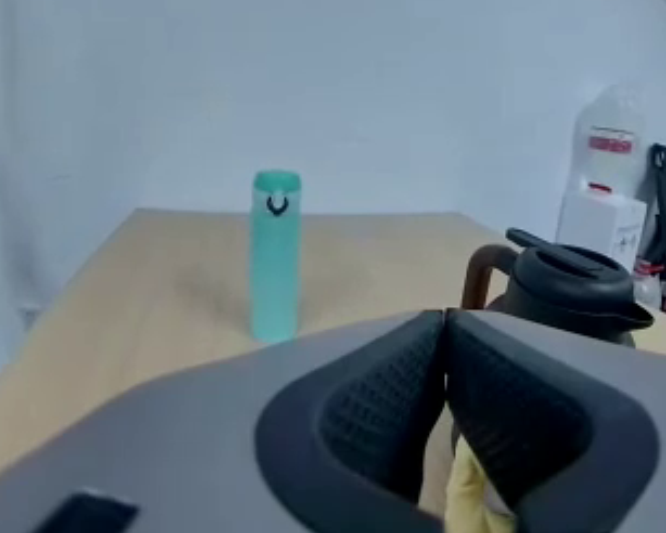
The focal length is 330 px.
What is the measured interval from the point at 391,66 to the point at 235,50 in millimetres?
467

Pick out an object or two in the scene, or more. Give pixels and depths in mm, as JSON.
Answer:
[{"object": "kettle", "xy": [567, 282], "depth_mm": 192}, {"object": "bottle", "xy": [276, 250], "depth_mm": 436}]

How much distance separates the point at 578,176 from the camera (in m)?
1.199

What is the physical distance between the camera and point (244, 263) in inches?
27.73

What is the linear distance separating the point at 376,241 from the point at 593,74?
1379mm

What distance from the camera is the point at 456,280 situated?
0.649 meters

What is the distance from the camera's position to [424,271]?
0.689m

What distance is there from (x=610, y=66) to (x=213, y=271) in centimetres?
190.4

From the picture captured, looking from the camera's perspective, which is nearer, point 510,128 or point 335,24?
point 335,24

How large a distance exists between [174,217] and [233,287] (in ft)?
1.303

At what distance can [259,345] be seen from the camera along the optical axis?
0.490 metres

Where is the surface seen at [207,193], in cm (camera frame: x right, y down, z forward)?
(-35.6, -18.5, 94.1)

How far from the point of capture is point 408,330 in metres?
0.106

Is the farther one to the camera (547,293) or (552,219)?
(552,219)

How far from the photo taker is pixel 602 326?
0.183 metres

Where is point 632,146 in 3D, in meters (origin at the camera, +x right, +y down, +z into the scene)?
(1.246, -0.431, 0.946)

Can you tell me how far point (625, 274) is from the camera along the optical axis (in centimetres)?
18.5

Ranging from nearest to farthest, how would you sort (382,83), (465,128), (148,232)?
(148,232), (382,83), (465,128)
